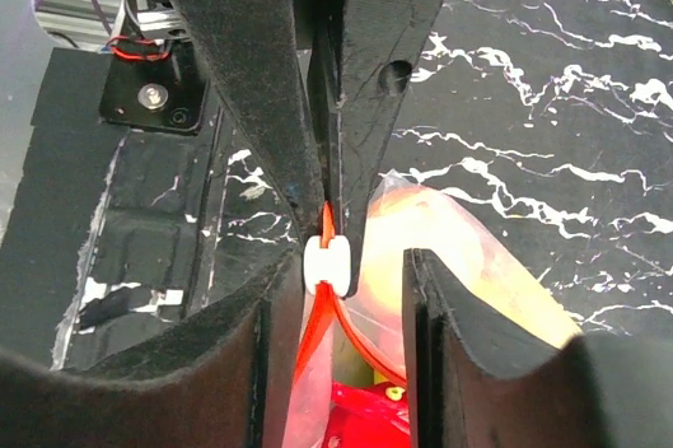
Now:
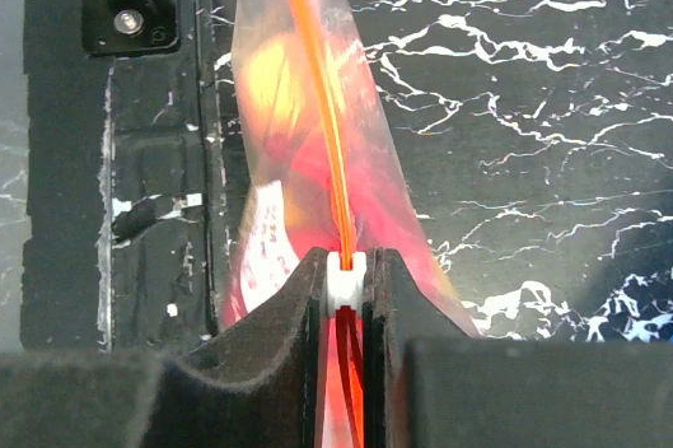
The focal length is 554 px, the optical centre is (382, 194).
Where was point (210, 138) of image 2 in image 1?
[206, 231]
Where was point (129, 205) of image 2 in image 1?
[103, 289]
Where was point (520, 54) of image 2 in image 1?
[535, 213]
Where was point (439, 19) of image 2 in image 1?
[462, 161]
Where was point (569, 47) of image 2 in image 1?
[582, 216]
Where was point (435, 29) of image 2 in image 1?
[456, 171]
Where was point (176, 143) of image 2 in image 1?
[170, 232]
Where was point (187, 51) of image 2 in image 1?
[205, 138]
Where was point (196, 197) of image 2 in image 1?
[176, 294]
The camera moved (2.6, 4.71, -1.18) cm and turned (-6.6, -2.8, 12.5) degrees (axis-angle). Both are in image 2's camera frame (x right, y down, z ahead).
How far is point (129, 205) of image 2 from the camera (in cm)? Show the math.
In image 1: (103, 289)
Lens distortion: small
Without the rotation = (103, 289) rotated by (6.6, 2.8, -12.5) degrees = (160, 276)
Shift in y = 276 - 205 = 71 px
Pixels from centre = 276 - 194 = 82 px
Depth = (focal length * move down - pixels from centre * move ahead) / shift = (554 * 4.71 - 82 * (-1.18)) / 71 = (2609.34 - (-96.76)) / 71 = 2706.1 / 71 = 38.1 cm
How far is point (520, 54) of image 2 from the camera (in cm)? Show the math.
In image 1: (535, 213)
Lens distortion: small
Without the rotation = (535, 213) rotated by (6.6, 2.8, -12.5) degrees = (559, 112)
Shift in y = 112 - 54 = 58 px
Pixels from centre = 112 - 194 = -82 px
Depth = (focal length * move down - pixels from centre * move ahead) / shift = (554 * 4.71 - (-82) * (-1.18)) / 58 = (2609.34 - 96.76) / 58 = 2512.58 / 58 = 43.3 cm
